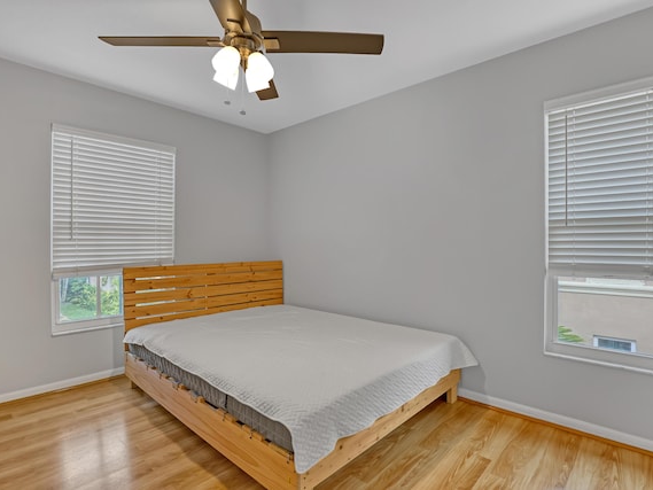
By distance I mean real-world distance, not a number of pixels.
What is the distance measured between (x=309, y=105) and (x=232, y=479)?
3.02 meters

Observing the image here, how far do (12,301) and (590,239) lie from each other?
4028 mm

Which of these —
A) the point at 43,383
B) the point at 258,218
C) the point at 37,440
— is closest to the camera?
the point at 37,440

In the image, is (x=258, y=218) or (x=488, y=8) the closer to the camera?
(x=488, y=8)

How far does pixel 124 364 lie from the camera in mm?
3257

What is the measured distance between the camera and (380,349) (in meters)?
2.30

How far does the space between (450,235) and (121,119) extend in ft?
9.88

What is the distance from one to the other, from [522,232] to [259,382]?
194cm

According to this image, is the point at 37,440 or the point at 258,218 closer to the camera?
the point at 37,440

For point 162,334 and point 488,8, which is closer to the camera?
point 488,8

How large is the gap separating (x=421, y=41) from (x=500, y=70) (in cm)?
64

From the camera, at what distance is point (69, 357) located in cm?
296

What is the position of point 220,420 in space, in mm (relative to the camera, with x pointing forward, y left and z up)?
(1886, 555, -927)

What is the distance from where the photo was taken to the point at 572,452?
1980 millimetres

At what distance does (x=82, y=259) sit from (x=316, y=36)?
8.75 ft

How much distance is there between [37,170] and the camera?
110 inches

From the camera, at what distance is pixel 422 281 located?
2.88 m

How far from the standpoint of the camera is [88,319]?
310 cm

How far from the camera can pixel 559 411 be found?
7.34ft

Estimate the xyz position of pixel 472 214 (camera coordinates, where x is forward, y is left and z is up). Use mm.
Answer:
(2611, -1092, 232)

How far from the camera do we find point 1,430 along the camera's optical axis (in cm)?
231

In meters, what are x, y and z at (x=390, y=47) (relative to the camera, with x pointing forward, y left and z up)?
(2.38, -0.44, 1.34)

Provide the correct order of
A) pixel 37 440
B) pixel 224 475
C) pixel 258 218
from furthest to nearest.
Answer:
1. pixel 258 218
2. pixel 37 440
3. pixel 224 475
